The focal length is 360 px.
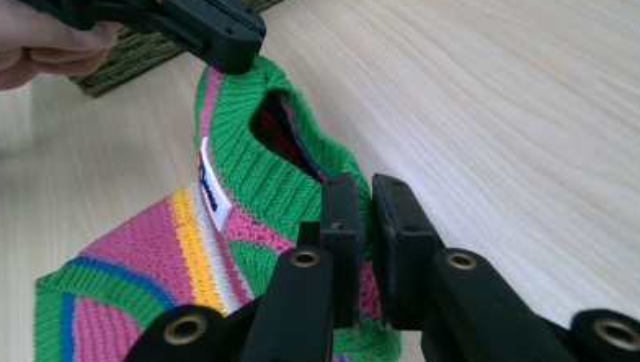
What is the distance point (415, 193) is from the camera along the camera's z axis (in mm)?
212

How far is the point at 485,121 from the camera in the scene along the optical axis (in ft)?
0.75

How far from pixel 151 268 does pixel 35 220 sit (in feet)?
0.40

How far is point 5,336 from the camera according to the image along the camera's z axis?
0.724 ft

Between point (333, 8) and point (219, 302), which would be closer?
point (219, 302)

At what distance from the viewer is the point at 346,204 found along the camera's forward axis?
0.08 meters

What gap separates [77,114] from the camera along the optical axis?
321 mm

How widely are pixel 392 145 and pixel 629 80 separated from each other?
156 mm

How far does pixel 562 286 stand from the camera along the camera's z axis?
17.1 cm

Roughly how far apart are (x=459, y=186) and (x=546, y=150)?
5.7 centimetres

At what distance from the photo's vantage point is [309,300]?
0.183ft

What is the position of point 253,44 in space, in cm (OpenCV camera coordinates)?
(-2.8, -5.8, 15.1)

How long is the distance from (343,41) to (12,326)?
0.998 ft

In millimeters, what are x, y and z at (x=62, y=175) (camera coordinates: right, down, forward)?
(-205, -5, 284)

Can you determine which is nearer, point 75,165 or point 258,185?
point 258,185

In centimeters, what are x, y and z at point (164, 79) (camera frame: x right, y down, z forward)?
(-14.1, -9.2, 32.1)

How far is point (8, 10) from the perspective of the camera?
0.14 metres

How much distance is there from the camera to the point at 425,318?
72 millimetres

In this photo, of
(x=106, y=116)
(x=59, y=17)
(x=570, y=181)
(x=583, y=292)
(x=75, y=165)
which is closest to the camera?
(x=59, y=17)

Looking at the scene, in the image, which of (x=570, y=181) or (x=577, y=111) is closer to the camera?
(x=570, y=181)

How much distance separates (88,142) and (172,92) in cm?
8.0

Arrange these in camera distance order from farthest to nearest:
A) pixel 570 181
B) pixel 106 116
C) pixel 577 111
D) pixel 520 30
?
pixel 106 116, pixel 520 30, pixel 577 111, pixel 570 181

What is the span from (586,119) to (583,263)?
0.309 ft
